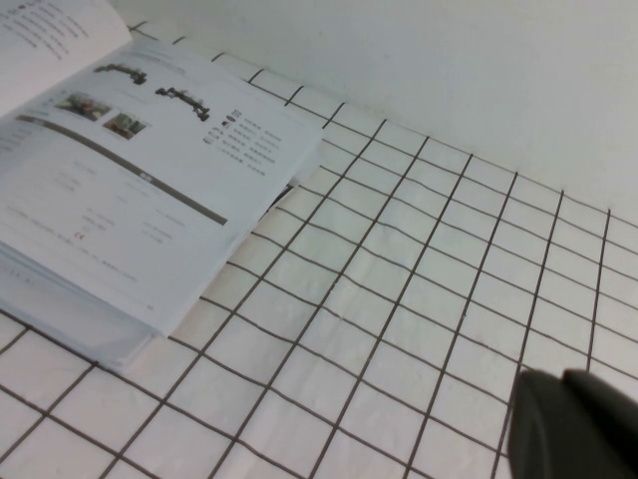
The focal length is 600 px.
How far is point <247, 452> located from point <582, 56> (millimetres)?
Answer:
I'd say 411 millimetres.
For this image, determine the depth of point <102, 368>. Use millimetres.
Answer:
Estimated at 358 millimetres.
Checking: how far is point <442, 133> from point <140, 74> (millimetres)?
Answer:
Straight line: 290 millimetres.
